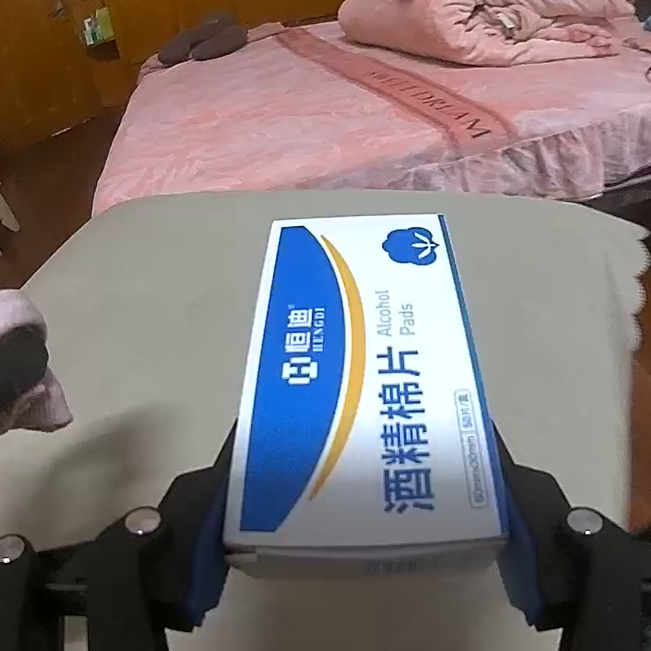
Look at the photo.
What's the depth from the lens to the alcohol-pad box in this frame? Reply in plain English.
The estimated depth of the alcohol-pad box from the camera is 3.6 inches.
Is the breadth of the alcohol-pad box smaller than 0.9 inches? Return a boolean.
false
